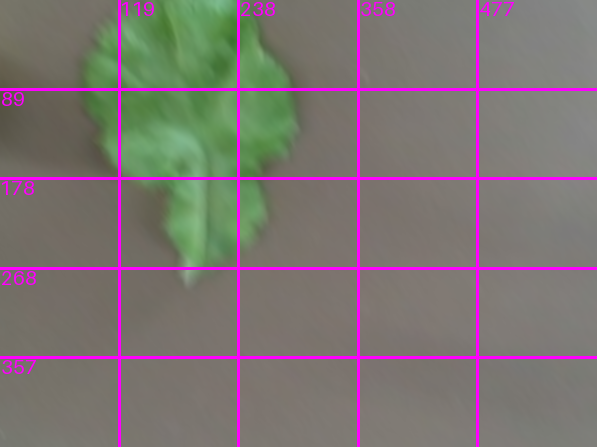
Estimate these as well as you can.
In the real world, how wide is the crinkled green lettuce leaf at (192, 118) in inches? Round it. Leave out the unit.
4
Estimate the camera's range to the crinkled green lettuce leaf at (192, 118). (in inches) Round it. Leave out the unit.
19
